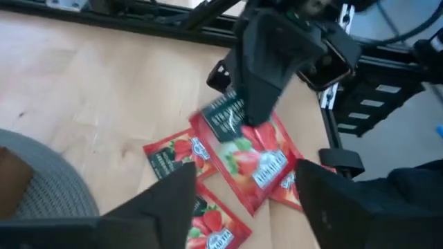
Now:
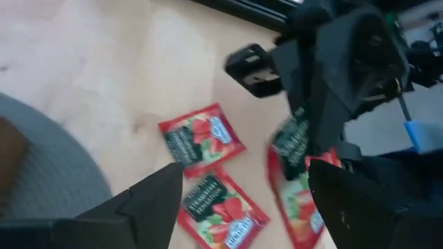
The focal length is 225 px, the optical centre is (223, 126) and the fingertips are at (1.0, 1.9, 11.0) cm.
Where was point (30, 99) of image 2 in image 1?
[39, 136]
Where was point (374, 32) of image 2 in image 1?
[276, 26]
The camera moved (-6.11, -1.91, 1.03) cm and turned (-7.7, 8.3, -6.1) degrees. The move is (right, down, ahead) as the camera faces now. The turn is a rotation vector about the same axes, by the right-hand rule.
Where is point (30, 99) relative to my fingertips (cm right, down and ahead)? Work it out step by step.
Match in image 1: (39, 136)
Lens distortion: small
Corrected for the turn = (39, 136) rotated by (7.7, -8.3, 6.1) degrees = (-24, 80)
Shift in x = -24 - 30 = -54 px
Pixels from centre = -24 - 223 = -247 px
Depth = (focal length * move right - pixels from centre * move ahead) / shift = (225 * (-6.11) - (-247) * 1.03) / (-54) = (-1374.75 - (-254.41)) / (-54) = -1120.34 / (-54) = 20.7 cm
Right of the camera ≈ -18.1 cm
Down from the camera ≈ -2.6 cm
Offset = (right, down, depth) - fingertips = (-18.1, -2.6, 20.7) - (1.0, 1.9, 11.0) = (-19.1, -4.5, 9.7) cm
Between the fingers? no
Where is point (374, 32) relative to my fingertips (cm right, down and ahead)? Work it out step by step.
Match in image 1: (276, 26)
Lens distortion: small
Corrected for the turn = (276, 26) rotated by (7.7, -8.3, 6.1) degrees = (257, -4)
Shift in x = 257 - 374 = -117 px
Pixels from centre = 257 - 223 = 34 px
Depth = (focal length * move right - pixels from centre * move ahead) / shift = (225 * (-6.11) - 34 * 1.03) / (-117) = (-1374.75 - 35.02) / (-117) = -1409.77 / (-117) = 12.0 cm
Right of the camera ≈ 8.2 cm
Down from the camera ≈ -5.1 cm
Offset = (right, down, depth) - fingertips = (8.2, -5.1, 12.0) - (1.0, 1.9, 11.0) = (7.2, -7.0, 1.0) cm
Between the fingers? no
